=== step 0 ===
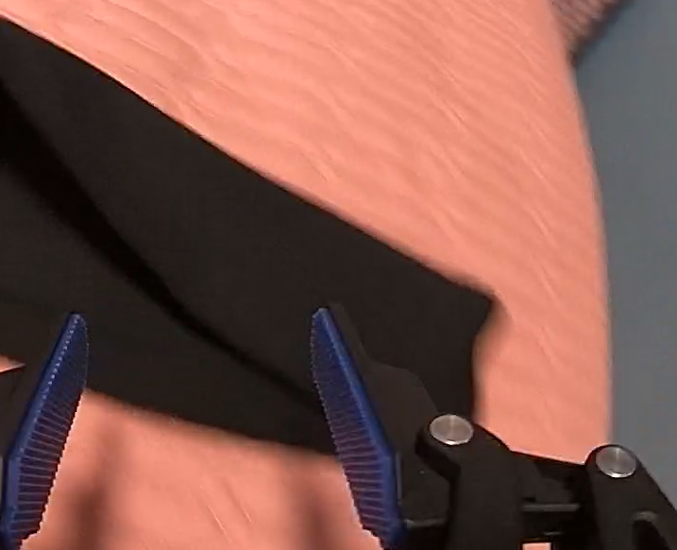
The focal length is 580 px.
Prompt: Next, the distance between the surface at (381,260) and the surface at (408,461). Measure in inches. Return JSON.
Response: {"value_in": 5.6}

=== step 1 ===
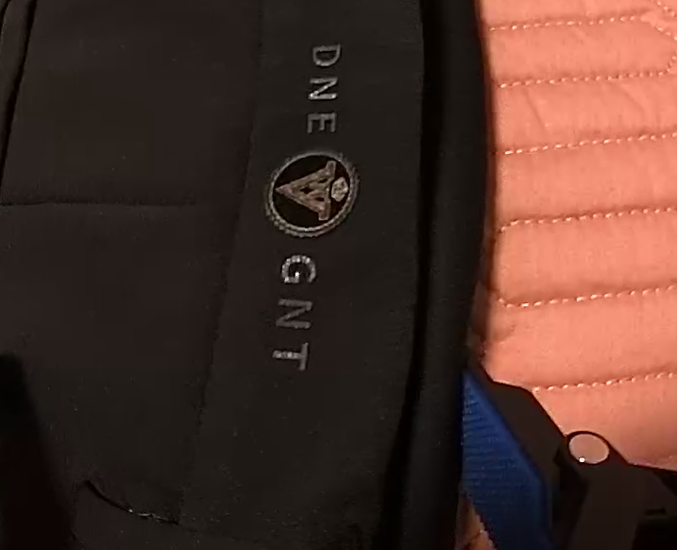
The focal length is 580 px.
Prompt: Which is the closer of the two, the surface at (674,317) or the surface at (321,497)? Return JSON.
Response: {"value": "surface at (321,497)"}

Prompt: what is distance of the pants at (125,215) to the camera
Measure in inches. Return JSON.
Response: {"value_in": 4.6}

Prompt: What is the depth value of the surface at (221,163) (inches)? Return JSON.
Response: {"value_in": 4.5}

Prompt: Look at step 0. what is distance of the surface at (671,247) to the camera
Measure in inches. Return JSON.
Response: {"value_in": 30.0}

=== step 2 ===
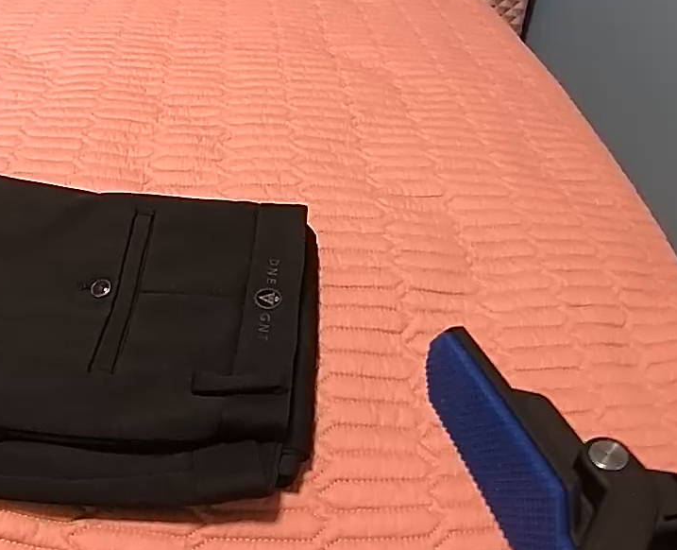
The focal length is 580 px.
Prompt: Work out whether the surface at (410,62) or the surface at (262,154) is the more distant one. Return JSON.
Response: {"value": "surface at (410,62)"}

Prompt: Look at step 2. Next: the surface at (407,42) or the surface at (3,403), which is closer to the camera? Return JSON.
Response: {"value": "surface at (3,403)"}

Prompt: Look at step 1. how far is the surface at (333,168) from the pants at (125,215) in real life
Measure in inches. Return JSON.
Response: {"value_in": 1.8}

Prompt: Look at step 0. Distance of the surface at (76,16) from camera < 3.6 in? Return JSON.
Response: {"value": false}

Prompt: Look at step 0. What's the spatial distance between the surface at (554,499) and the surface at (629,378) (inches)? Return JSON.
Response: {"value_in": 31.7}

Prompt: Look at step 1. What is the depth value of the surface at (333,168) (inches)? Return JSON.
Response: {"value_in": 4.1}

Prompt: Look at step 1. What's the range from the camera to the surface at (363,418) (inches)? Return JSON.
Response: {"value_in": 3.7}

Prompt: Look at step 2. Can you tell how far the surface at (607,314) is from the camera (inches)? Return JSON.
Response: {"value_in": 17.3}

